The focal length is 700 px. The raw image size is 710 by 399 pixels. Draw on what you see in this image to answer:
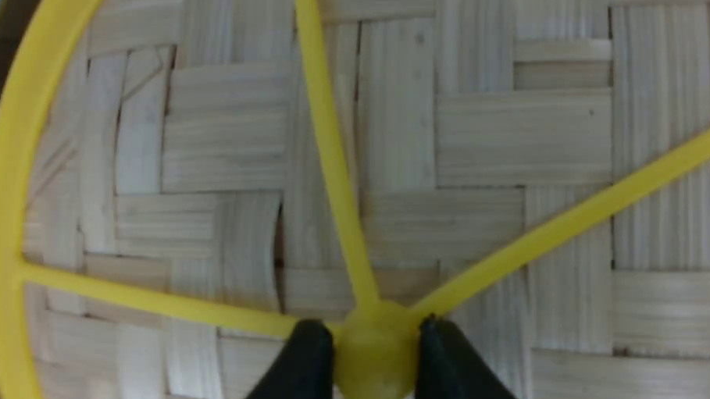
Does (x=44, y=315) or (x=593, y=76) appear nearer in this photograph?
(x=593, y=76)

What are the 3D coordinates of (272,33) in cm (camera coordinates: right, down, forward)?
(-1.5, -2.9, 12.4)

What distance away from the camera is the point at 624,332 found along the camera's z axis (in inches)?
4.11

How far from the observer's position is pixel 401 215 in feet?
0.376

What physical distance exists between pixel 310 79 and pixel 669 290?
6.5 centimetres

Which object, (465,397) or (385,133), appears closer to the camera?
(465,397)

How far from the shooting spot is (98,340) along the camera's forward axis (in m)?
0.134

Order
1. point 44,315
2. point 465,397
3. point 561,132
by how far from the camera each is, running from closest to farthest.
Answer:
point 465,397 → point 561,132 → point 44,315

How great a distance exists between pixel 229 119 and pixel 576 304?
0.217ft

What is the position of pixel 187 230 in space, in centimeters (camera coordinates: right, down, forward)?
(-3.0, 0.6, 12.6)

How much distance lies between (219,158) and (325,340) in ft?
0.129

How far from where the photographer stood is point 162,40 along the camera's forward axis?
13.1 cm

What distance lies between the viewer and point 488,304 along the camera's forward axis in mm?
110

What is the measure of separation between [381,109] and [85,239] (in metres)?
0.062

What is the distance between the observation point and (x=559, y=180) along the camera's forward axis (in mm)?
108

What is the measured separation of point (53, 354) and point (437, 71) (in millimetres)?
92

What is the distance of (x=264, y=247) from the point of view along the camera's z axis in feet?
0.400

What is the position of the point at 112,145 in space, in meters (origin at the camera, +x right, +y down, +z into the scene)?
(-0.045, -0.010, 0.132)

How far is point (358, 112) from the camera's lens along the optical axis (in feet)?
0.392

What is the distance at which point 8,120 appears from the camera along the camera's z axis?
14.1cm

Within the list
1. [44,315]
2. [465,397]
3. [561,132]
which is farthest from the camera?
[44,315]

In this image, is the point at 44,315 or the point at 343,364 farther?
the point at 44,315
